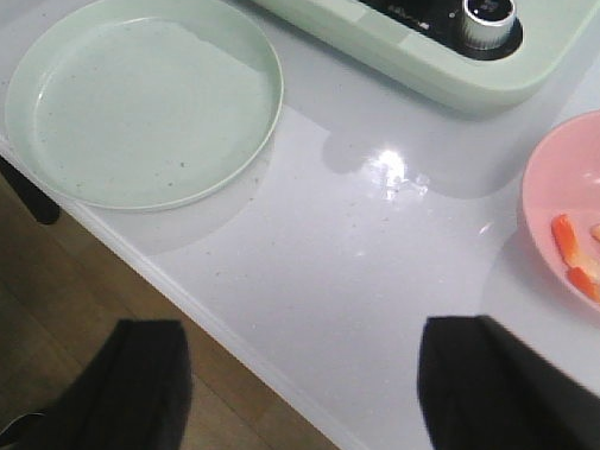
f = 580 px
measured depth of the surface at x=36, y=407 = 111.3 centimeters
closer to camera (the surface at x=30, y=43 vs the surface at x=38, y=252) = The surface at x=30, y=43
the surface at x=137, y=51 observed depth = 42.8 centimeters
